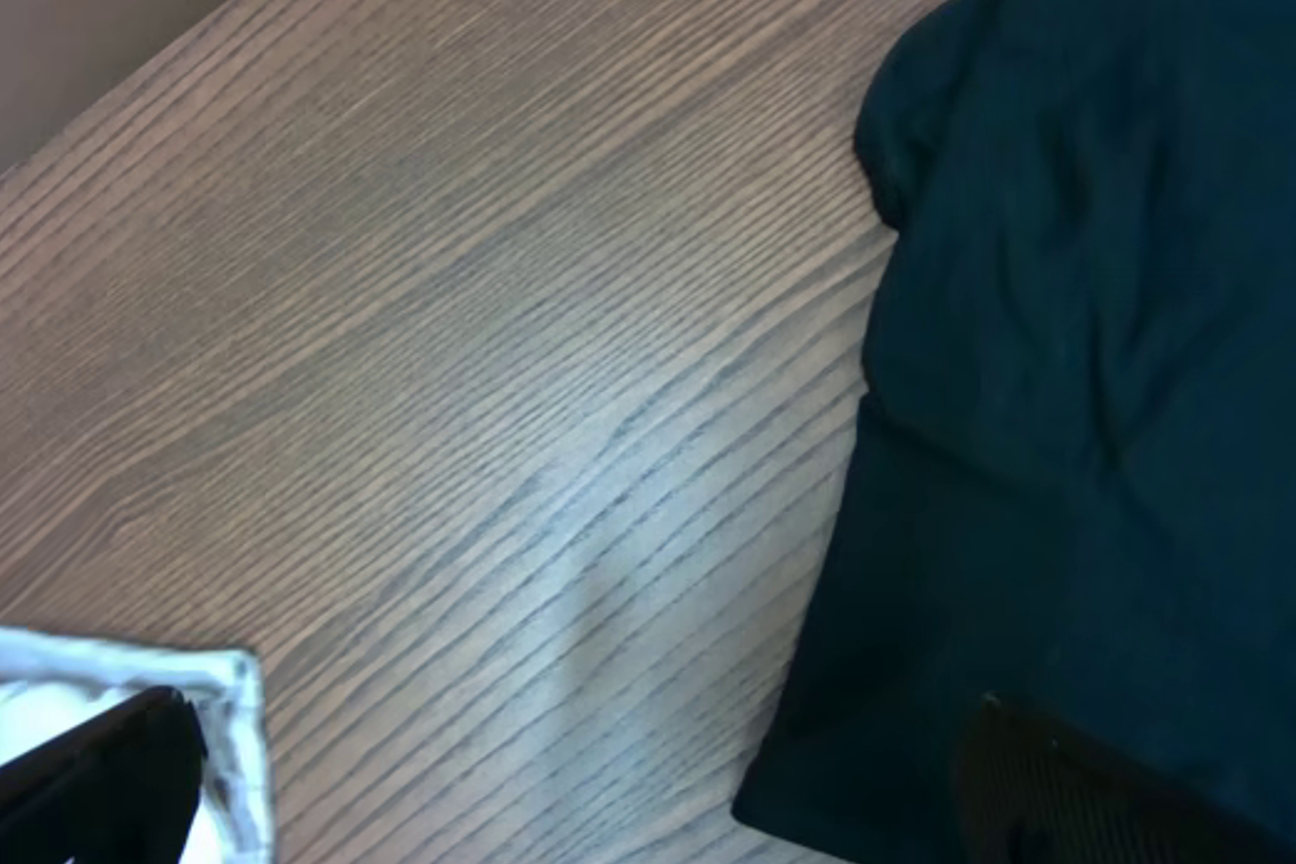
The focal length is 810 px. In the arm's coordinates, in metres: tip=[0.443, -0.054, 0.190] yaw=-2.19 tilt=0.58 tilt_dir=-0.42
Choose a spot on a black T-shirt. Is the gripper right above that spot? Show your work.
Black T-shirt: at (1106, 554)
Where the gripper would land: (651, 611)
Offset right in the image ≈ 0.149 m
Offset up in the image ≈ 0.020 m
Image right, in the arm's axes = (cos(yaw), sin(yaw)) = (cos(-2.19), sin(-2.19)) = (-0.580, -0.814)
Image up, in the arm's axes = (-sin(yaw), cos(yaw)) = (0.814, -0.580)
Move = offset right · image right + offset up · image up = 0.149 · (-0.580, -0.814) + 0.020 · (0.814, -0.580) = (-0.070, -0.133) m
Target = tip + move = (0.443, -0.054) + (-0.070, -0.133) = (0.373, -0.187) m
Length of the move = √((-0.070)² + (-0.133)²) = 0.150 m
Lined up (within 0.02 m)? 0.150 ≥ 0.02, so no
